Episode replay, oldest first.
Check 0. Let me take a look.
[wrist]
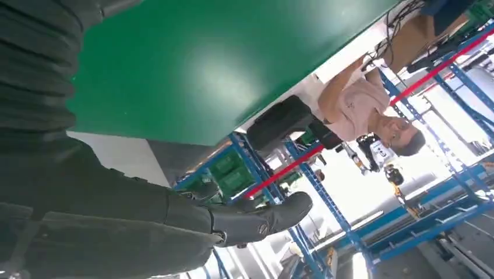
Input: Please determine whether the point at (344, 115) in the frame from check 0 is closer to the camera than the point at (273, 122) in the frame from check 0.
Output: No.
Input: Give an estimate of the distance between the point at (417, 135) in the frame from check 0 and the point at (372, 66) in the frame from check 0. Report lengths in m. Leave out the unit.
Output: 0.40
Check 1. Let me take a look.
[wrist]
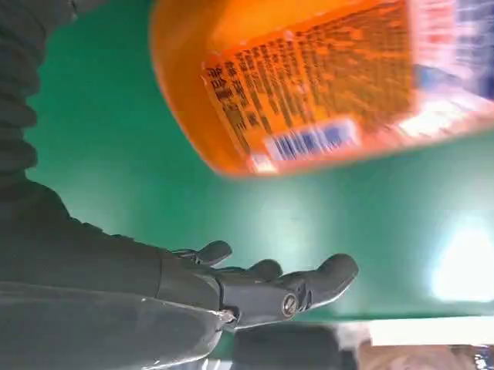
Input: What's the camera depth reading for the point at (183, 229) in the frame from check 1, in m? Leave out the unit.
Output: 0.36
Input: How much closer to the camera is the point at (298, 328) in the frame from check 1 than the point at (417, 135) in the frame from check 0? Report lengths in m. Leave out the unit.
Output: 0.40
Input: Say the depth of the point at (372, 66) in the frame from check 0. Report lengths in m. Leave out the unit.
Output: 1.22
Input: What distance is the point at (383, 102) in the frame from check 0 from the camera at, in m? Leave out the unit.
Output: 1.39
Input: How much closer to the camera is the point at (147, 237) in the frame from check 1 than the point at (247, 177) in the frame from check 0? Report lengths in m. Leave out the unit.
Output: 2.42
